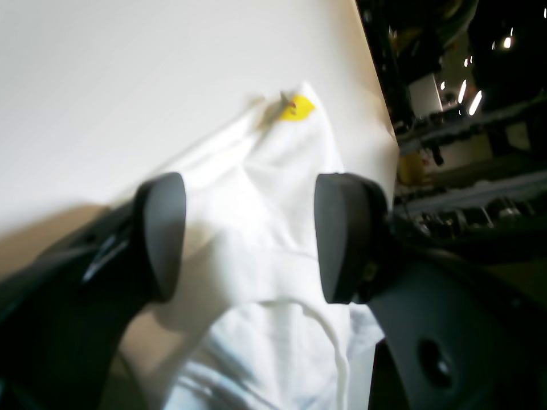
**The surface at 324,332 and the surface at 53,234: which of them is farther from the lens?
a. the surface at 53,234
b. the surface at 324,332**
b. the surface at 324,332

**What's the camera's distance to the surface at 296,113?
a. 23.1 centimetres
b. 10.8 centimetres**
a. 23.1 centimetres

**Which lies at the greater depth: the surface at 36,50 or the surface at 309,319?
a. the surface at 36,50
b. the surface at 309,319**
b. the surface at 309,319

**Tell me if the surface at 264,239 is nearer to the camera than 29 centimetres.
a. Yes
b. No**
a. Yes

**How far into the scene is the surface at 290,244, counting from the camera?
a. 11.2 centimetres
b. 25.3 centimetres
c. 16.9 centimetres**
c. 16.9 centimetres

**I need the actual distance from the surface at 264,239 to the surface at 309,319, not the on-screen one.
a. 4.5 centimetres
b. 2.5 centimetres
c. 8.4 centimetres**
a. 4.5 centimetres

